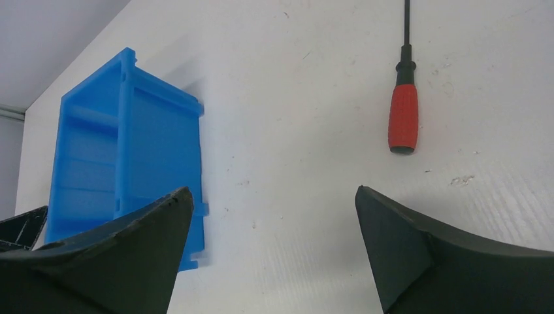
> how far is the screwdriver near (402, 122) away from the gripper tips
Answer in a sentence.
I estimate 5.3 inches.
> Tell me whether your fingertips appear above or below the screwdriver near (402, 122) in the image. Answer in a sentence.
The fingertips appear below the screwdriver near (402, 122) in the image.
